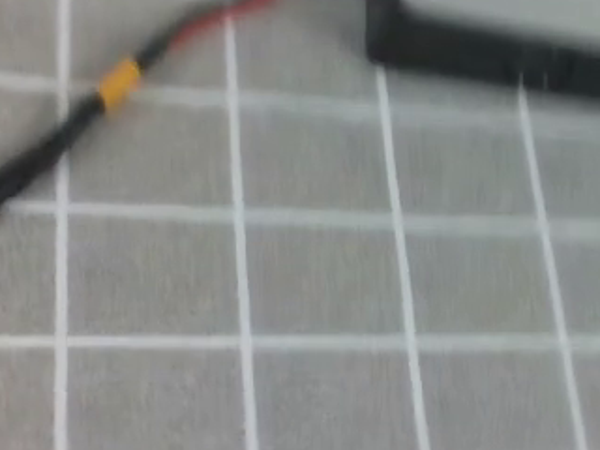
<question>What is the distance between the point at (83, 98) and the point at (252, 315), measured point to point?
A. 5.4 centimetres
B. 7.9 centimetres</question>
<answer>B.</answer>
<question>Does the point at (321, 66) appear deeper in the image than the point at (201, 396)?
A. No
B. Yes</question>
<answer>B.</answer>
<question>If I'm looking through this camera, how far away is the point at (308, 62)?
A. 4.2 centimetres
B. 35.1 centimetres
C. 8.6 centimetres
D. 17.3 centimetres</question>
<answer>B.</answer>
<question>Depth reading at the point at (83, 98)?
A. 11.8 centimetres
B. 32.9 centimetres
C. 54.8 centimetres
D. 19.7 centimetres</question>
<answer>B.</answer>
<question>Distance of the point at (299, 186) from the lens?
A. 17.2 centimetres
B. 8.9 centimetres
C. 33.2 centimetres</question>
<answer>C.</answer>
